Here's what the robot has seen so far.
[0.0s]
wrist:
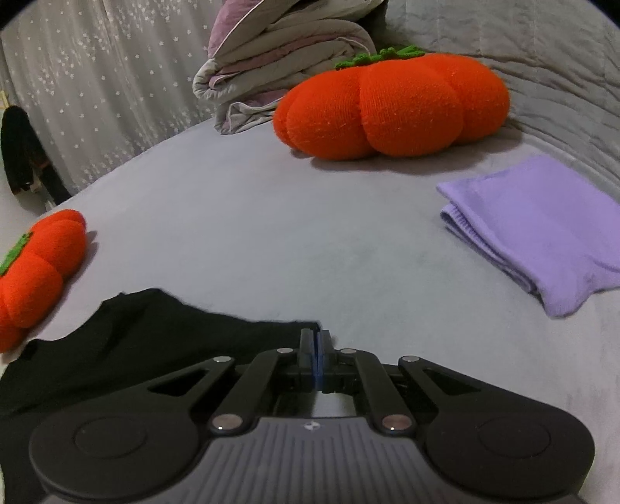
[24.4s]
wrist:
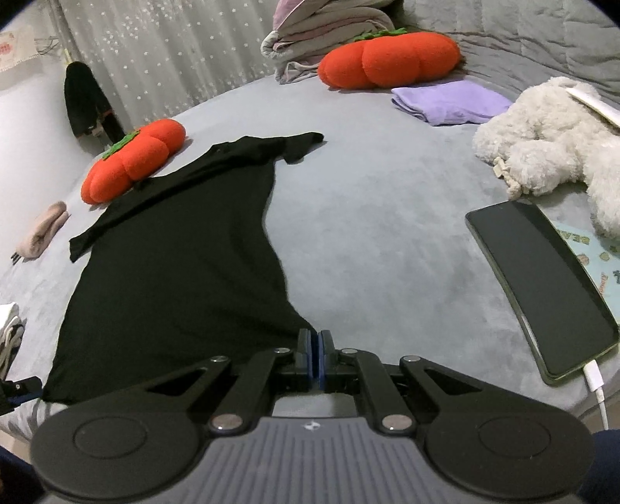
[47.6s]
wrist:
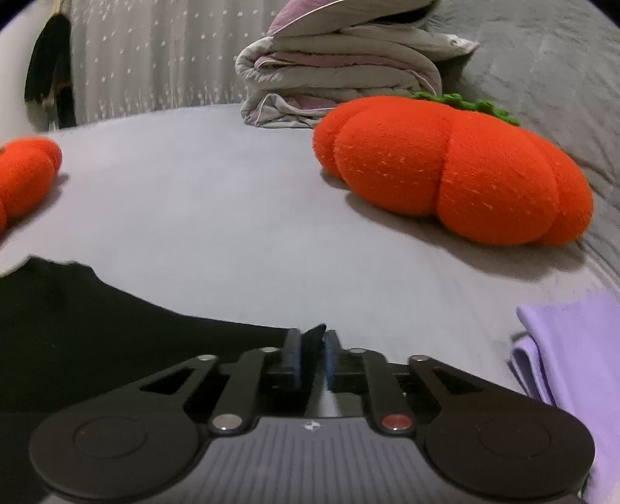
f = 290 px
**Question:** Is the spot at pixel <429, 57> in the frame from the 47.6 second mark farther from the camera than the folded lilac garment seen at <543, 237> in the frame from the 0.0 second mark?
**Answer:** Yes

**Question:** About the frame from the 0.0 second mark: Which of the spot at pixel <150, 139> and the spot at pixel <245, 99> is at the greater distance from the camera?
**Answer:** The spot at pixel <150, 139>

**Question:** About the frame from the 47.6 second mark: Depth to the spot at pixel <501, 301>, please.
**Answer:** 8.1 inches

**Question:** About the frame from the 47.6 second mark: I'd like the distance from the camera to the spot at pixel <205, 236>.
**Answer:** 10.0 inches

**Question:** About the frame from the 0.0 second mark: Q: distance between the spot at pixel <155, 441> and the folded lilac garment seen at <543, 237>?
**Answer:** 10.6 inches

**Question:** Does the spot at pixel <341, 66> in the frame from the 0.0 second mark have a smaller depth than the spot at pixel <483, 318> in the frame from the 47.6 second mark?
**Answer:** No

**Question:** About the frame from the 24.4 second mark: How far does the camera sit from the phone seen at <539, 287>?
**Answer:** 6.5 inches

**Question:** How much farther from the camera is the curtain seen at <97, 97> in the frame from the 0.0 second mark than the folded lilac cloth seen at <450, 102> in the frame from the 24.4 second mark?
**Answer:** 43.6 inches

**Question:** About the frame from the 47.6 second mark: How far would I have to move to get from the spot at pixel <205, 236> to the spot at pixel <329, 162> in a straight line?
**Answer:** 7.1 inches

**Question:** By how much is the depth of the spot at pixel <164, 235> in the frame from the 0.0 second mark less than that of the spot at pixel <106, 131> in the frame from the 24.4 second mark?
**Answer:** 67.0 inches

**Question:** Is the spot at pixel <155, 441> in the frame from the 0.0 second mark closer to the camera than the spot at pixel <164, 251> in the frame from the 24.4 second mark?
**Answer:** Yes

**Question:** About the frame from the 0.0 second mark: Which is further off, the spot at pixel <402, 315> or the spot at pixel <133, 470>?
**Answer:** The spot at pixel <402, 315>

